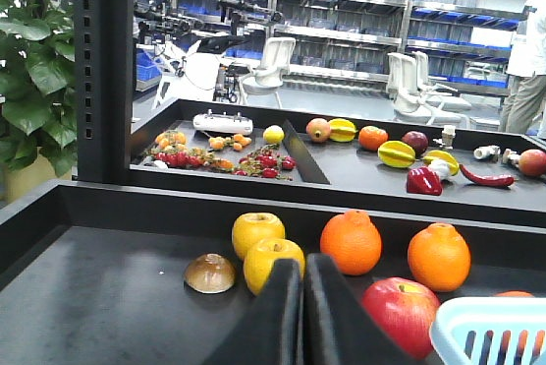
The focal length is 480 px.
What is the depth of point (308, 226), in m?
0.776
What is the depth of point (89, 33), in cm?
72.3
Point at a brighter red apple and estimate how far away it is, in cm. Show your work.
Location: (533, 160)
Edges: (533, 150), (533, 176)
Span in the image = 176 - 150 = 26 px
Physical span ≈ 7.1 cm
Depth = focal length * physical span / span in the image = 480 * 7.1 / 26 = 131.1 cm
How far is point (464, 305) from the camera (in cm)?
39.7
